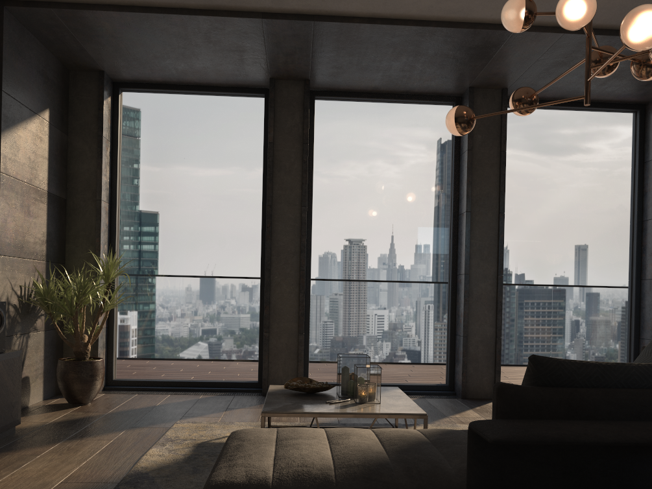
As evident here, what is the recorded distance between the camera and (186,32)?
4.68 m

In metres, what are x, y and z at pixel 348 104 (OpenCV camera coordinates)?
(0.22, -1.40, 5.90)

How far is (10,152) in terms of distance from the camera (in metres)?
4.38

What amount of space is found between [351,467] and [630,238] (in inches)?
200

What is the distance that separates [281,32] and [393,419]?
3154mm

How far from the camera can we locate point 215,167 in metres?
5.78

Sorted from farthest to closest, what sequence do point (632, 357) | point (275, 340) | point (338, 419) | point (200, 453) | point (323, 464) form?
point (632, 357), point (275, 340), point (338, 419), point (200, 453), point (323, 464)

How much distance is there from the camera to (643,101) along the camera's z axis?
19.6ft

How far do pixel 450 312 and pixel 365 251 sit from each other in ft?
3.46

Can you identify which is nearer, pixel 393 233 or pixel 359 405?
pixel 359 405

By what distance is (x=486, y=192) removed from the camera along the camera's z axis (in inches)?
221

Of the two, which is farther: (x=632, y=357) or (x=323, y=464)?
(x=632, y=357)

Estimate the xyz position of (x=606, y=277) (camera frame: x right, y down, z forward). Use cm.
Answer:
(289, 34, 589)

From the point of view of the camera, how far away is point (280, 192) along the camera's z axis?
552 cm

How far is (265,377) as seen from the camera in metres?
5.33

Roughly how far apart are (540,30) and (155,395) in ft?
14.6

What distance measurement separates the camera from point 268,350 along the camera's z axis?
17.6 ft

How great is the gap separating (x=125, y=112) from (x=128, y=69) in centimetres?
47

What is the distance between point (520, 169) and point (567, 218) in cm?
70

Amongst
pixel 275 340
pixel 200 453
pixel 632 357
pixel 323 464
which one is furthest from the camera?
pixel 632 357

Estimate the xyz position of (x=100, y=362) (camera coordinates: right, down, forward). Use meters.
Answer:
(-1.90, 1.00, 4.75)

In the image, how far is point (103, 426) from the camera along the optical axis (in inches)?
156

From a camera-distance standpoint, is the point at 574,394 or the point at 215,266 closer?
the point at 574,394
